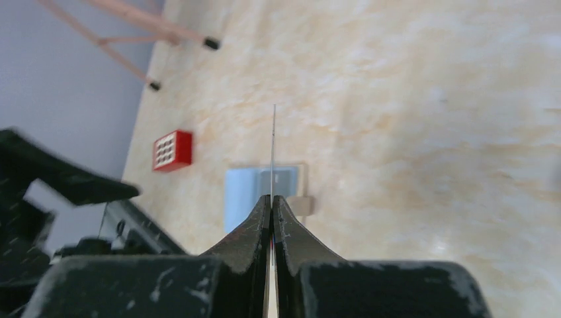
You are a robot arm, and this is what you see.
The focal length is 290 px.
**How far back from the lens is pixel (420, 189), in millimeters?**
263 mm.

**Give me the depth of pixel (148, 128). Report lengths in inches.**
27.4 in.

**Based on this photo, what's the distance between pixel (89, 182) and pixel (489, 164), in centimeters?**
35.8 cm.

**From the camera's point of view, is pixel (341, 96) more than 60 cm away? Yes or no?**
No.

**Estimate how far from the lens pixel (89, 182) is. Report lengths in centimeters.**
27.4 cm.

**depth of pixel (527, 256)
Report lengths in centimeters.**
20.7 cm.

